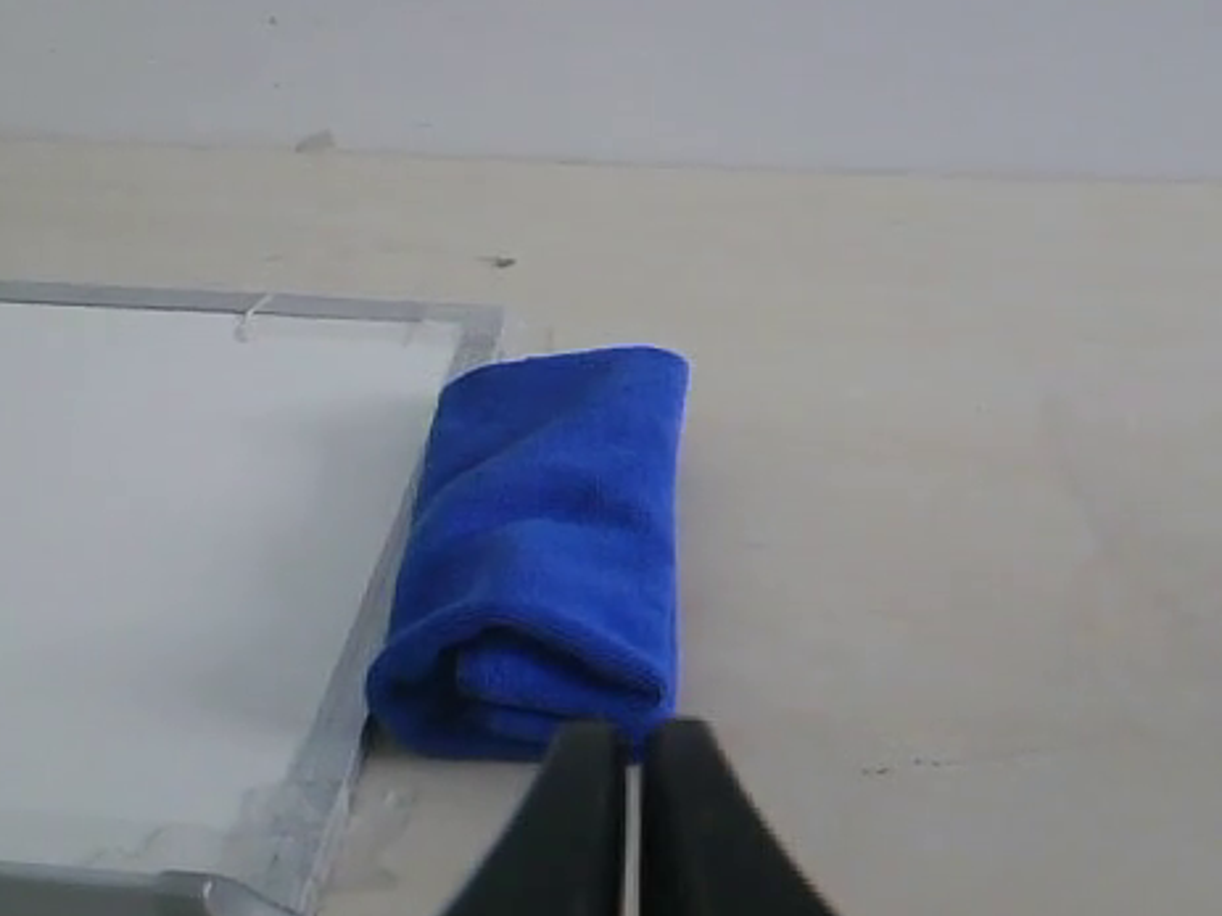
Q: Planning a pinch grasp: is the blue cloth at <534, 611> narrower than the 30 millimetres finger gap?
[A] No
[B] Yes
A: [A]
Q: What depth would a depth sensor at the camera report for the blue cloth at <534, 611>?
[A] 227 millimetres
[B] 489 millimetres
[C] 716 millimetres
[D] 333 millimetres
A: [D]
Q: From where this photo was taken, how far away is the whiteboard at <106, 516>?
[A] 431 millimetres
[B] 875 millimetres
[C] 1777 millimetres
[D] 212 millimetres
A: [A]
